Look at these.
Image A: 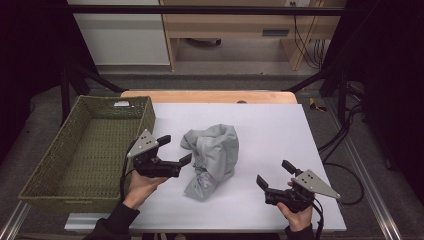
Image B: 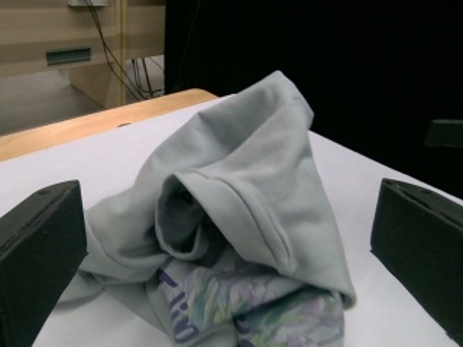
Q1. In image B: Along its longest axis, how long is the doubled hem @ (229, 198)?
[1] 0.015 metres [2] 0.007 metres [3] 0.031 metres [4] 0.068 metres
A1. 4

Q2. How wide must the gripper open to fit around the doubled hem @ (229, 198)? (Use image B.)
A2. 0.018 metres

